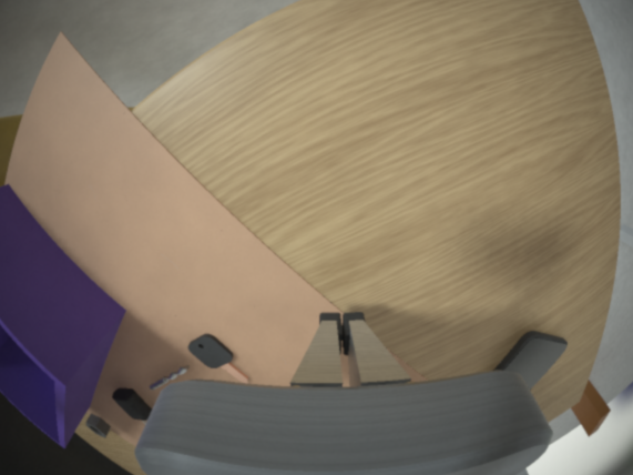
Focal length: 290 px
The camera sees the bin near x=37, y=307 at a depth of 10.6 centimeters.
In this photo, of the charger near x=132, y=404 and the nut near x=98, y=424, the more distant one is the nut.
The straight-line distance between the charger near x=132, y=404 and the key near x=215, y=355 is 12.7 centimeters.
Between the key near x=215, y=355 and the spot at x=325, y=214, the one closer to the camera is the spot at x=325, y=214.
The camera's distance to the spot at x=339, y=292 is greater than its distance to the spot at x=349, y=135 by 3.1 centimeters.
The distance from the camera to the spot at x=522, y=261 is 14.1 centimeters.
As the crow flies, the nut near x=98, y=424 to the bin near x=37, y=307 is 26.7 centimeters.
